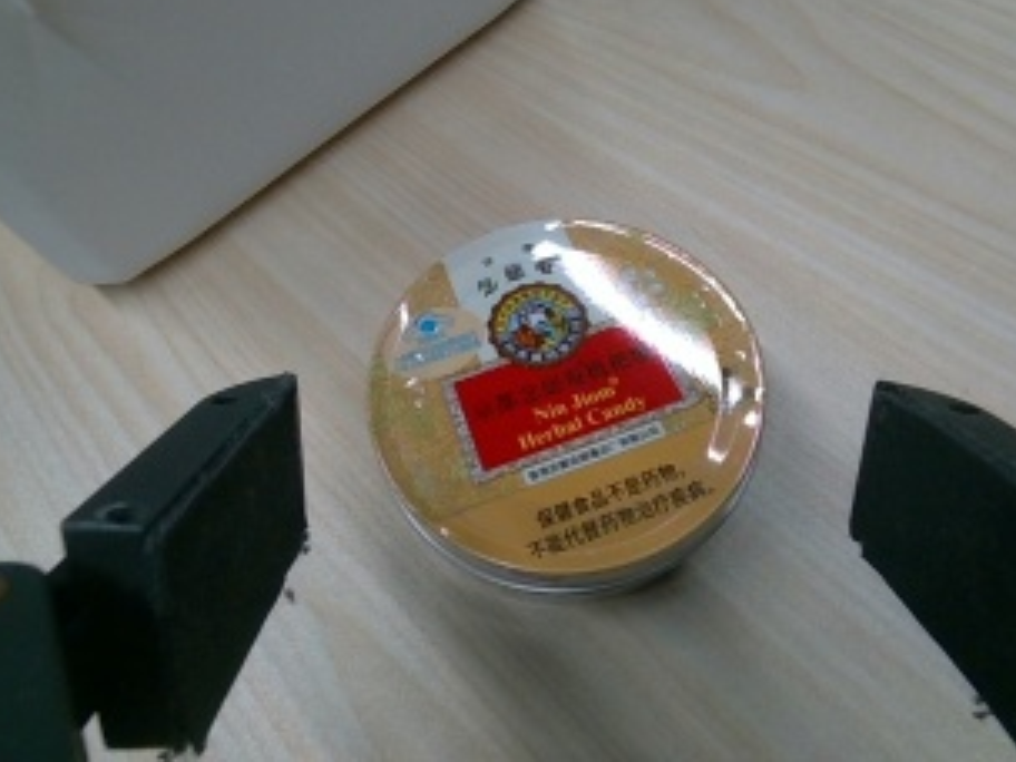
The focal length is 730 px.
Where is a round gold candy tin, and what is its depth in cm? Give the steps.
Pixel: (569, 365)
Opposite edges: (372, 406), (763, 406)
Apparent span = 763 - 372 = 391 px
Actual span ~ 6.7 cm
Distance = focal length * actual span / apparent span = 730 * 6.7 / 391 = 12.5 cm
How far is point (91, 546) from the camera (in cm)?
6.2
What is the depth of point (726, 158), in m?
0.179
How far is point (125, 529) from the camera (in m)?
0.062
